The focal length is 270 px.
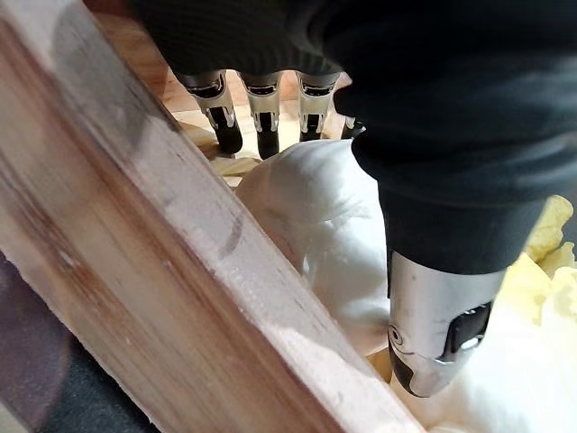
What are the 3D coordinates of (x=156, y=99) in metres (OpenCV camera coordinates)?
(-0.033, -0.029, 0.064)

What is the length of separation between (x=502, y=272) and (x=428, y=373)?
34mm

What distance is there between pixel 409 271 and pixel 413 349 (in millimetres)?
22

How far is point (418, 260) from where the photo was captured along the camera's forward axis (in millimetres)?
63

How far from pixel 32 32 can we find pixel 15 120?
1.7 centimetres

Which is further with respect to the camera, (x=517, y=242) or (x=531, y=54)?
(x=517, y=242)

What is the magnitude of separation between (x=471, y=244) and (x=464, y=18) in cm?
4.1

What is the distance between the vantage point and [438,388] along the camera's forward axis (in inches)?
3.17

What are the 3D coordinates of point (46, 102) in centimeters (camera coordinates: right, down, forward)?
(-4.8, -2.4, 5.2)

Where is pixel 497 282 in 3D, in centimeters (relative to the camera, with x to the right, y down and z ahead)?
(4.5, 1.3, 6.1)

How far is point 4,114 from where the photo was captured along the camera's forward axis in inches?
2.15

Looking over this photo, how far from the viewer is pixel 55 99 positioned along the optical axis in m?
0.051

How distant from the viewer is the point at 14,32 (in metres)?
0.048

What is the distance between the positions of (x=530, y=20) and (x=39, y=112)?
0.274 ft

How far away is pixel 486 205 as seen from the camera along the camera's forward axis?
51 millimetres

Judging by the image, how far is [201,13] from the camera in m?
0.071

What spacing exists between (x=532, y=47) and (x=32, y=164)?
9.3 cm

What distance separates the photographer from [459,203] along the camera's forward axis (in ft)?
0.171

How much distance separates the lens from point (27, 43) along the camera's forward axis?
0.160 ft
